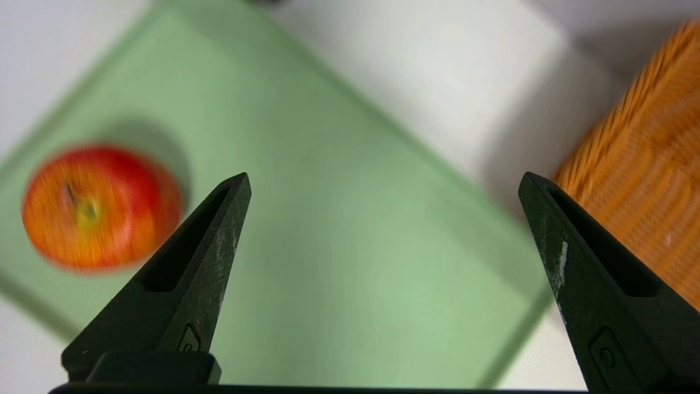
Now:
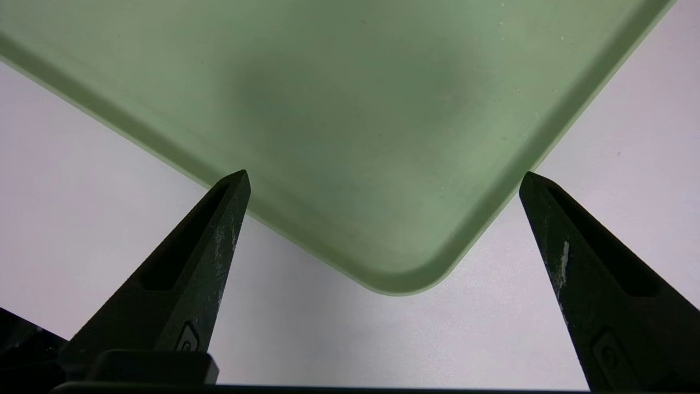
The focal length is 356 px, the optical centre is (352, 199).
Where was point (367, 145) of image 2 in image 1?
out of view
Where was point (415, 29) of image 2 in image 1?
[377, 343]
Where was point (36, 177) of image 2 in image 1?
out of view
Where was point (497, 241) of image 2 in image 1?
out of view
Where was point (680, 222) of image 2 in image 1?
out of view
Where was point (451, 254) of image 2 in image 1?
out of view
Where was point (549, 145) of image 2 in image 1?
out of view
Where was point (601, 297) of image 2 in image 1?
on the gripper
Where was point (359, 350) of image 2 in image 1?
out of view
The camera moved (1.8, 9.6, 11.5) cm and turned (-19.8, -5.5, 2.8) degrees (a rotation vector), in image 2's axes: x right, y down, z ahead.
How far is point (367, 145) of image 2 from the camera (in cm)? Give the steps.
In image 1: out of view, so can't triangulate
Depth ≈ 19.1 cm
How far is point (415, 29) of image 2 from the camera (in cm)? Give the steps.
In image 1: (377, 343)
Lens distortion: small
Without the rotation = (377, 343) rotated by (19.8, 5.5, -2.8) degrees = (413, 212)
Parallax in y = 212 − 29 = 183 px
Pixels from centre = 212 − 199 = 13 px
Depth = (focal length × move down − pixels from centre × move ahead) ÷ parallax = (356 × 9.6 − 13 × 11.5) ÷ 183 = (3417.6 − 149.5) ÷ 183 = 3268.1 ÷ 183 = 17.9 cm
